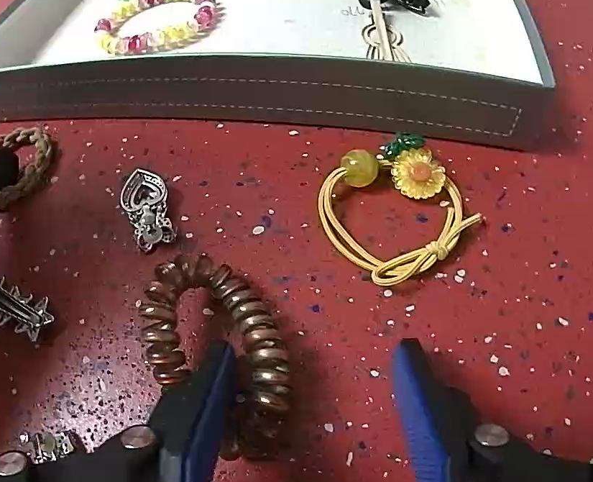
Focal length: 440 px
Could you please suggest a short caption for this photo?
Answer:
Hair ties and small accessories spread out on a speckled red surface.
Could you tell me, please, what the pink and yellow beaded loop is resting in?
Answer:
It is resting in the shallow box with a white interior and dark stitched side.
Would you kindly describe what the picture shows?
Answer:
A gripper with blue-lined fingers is held over a red speckled surface with a brown coiled hair tie, a yellow hair tie with a flower charm, small silver-coloured ornaments and a shallow box holding more accessories.
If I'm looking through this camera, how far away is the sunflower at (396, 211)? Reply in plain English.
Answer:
In camera coordinates, the sunflower at (396, 211) has a depth of 155 millimetres.
